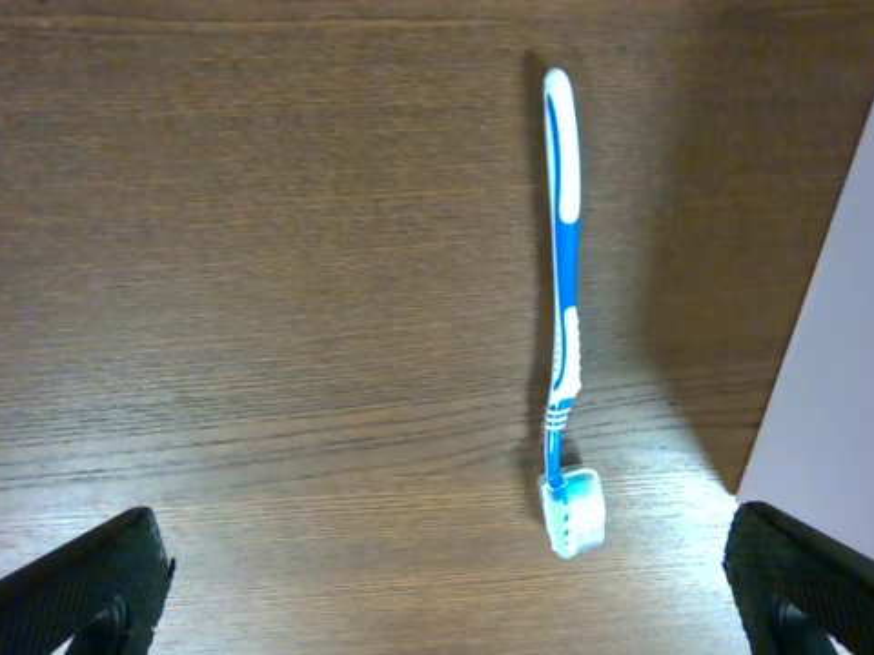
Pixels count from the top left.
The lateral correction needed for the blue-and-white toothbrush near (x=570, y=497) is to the right.
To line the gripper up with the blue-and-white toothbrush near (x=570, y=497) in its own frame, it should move 48mm right and 95mm down.
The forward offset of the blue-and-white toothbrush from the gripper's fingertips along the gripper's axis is 114mm.
